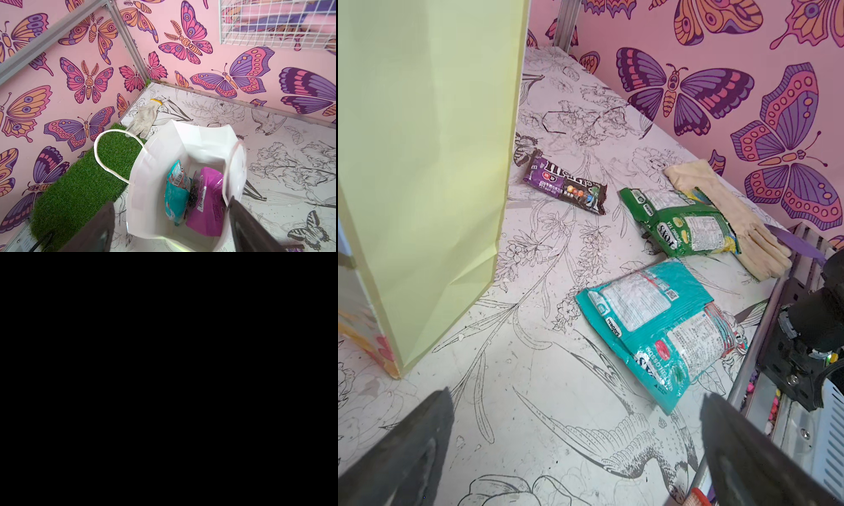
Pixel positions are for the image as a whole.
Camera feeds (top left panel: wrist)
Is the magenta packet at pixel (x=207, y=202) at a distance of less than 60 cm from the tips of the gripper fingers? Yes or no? Yes
